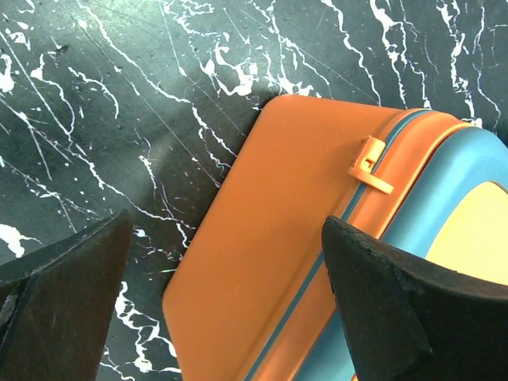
Seen from the wrist camera, the latch at (372, 148) is offset from the fingertips by 2.6 inches right.
Along where the gripper points, the separation between its tips and the latch at (372, 148) is 1.0 inches.
